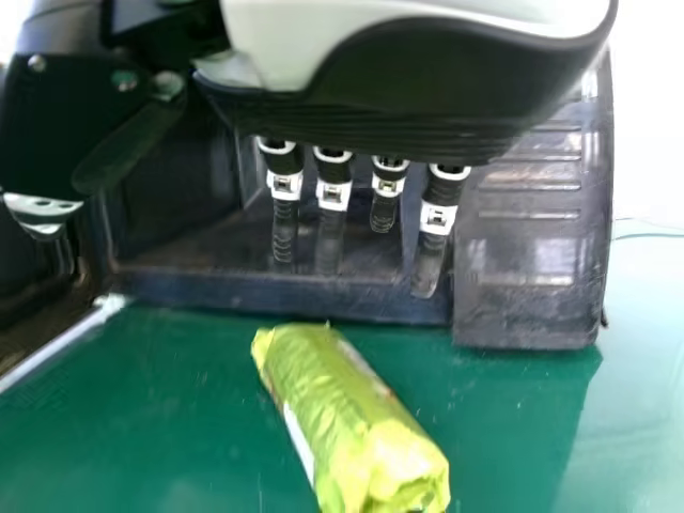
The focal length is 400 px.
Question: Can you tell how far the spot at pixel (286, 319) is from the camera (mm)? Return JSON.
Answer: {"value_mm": 336}

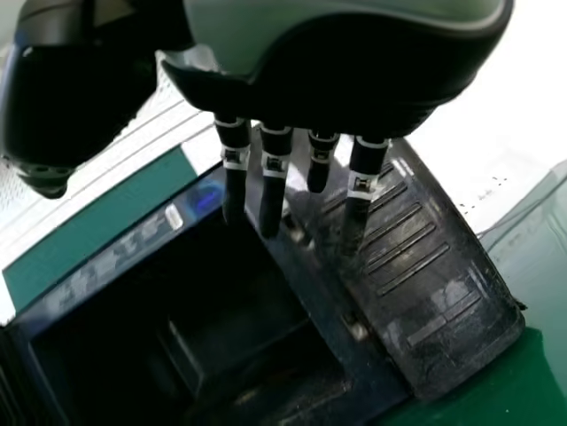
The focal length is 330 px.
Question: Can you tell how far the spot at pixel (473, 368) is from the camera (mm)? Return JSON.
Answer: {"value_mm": 223}

